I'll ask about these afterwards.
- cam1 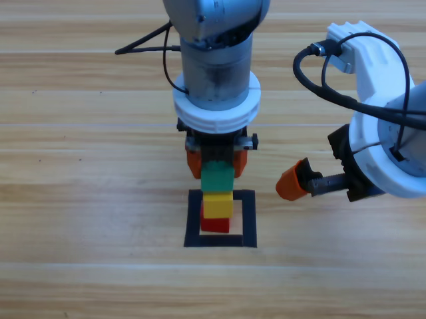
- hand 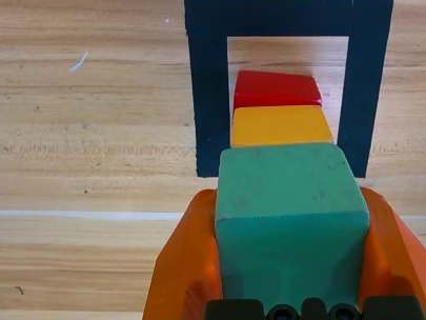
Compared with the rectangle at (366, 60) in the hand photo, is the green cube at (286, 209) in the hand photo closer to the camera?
yes
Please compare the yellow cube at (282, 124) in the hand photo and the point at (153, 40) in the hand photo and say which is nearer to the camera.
the yellow cube at (282, 124) in the hand photo
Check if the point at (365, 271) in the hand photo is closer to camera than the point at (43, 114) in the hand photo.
yes
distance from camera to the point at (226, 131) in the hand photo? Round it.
24 cm
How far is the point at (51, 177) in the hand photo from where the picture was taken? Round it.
27 cm
